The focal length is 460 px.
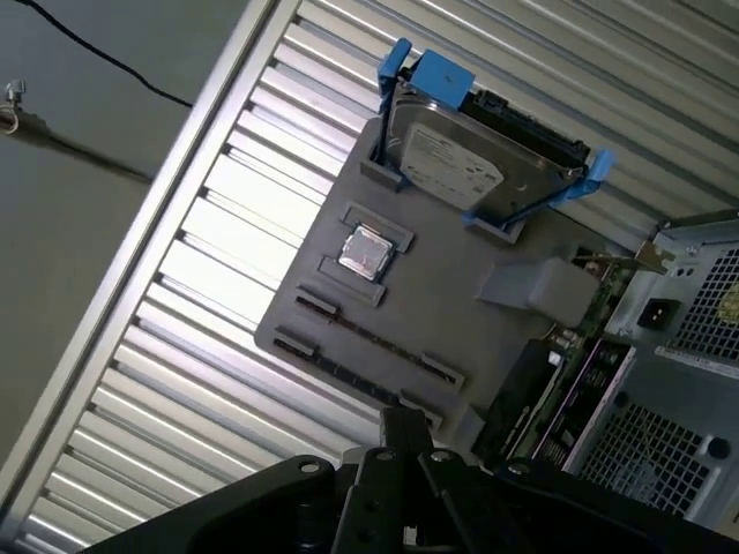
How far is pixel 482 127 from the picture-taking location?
0.215m

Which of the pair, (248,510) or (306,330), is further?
(306,330)

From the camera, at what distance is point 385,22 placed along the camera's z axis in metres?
0.367

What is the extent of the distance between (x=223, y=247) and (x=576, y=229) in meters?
0.286

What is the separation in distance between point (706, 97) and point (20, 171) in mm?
1380

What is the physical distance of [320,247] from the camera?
1.173 feet

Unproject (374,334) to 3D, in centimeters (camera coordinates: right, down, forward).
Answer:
(0.3, 4.1, 36.2)

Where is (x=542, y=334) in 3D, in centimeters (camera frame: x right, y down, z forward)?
(13.6, 4.1, 36.2)

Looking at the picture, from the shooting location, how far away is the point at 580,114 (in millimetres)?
369

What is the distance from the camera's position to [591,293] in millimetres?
225

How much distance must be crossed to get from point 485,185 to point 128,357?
1.006 ft

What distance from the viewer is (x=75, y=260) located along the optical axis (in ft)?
3.683

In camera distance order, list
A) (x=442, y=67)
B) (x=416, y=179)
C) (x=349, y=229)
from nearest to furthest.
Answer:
(x=442, y=67) → (x=416, y=179) → (x=349, y=229)

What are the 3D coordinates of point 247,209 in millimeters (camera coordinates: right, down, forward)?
(-99, -59, 369)

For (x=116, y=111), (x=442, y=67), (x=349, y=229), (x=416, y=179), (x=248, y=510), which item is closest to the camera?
(x=248, y=510)

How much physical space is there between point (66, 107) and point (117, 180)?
226mm

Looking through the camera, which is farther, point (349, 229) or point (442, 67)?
point (349, 229)

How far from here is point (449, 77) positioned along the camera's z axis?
8.20 inches

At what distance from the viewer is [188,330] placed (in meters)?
0.369

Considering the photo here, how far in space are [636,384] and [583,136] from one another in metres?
0.200

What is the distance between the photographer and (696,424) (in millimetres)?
235

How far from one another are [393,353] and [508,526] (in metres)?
0.282

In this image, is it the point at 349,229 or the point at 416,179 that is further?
the point at 349,229
